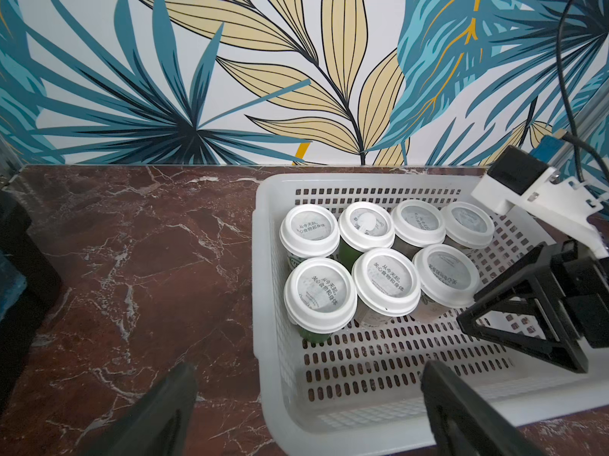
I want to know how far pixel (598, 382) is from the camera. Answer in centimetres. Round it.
20

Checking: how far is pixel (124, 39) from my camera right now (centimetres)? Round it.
37

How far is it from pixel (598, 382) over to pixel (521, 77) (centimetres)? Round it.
56

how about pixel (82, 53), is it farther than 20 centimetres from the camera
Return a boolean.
True

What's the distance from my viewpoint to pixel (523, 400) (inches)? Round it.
7

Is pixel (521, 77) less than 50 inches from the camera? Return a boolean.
True

